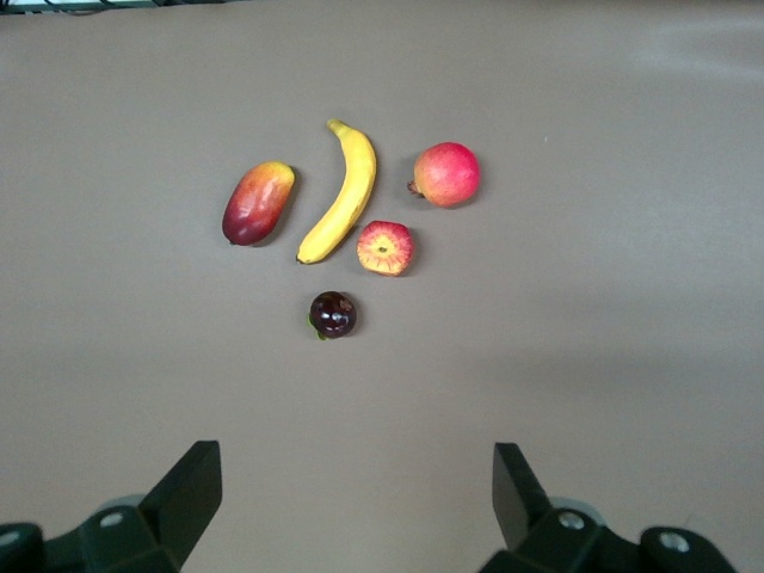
Input: What's the planar correction from the current tool axis to the banana?
Output: 39 mm to the left, 128 mm up
Input: Determine the axial distance between the fingertips and the banana.
Output: about 428 mm
